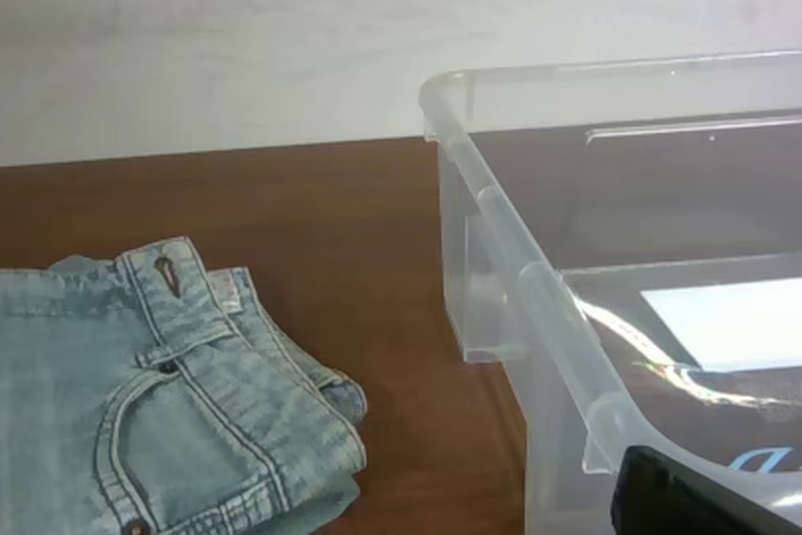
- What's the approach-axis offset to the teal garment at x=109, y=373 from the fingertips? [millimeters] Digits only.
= 188
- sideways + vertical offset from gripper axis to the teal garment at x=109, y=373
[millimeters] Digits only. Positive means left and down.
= 96, 118
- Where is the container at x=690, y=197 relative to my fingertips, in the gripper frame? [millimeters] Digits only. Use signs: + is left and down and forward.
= -228, 63, 287
